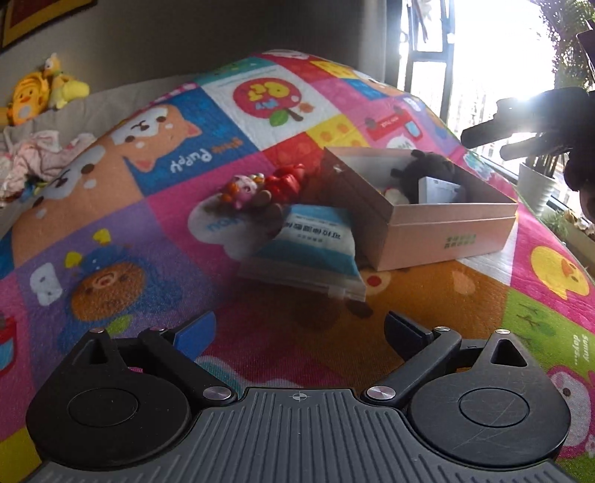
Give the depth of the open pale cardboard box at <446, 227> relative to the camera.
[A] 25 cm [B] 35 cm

A

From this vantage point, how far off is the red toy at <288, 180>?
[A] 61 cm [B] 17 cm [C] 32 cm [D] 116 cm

C

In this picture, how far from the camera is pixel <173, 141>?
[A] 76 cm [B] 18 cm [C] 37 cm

C

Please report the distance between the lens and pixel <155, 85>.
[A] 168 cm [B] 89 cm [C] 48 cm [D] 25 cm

B

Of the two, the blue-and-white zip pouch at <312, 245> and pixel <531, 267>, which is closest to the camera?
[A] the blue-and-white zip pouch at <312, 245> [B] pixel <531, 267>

A

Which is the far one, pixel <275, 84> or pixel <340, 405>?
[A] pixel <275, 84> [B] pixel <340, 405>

A

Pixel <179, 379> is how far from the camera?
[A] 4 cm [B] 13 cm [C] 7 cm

C

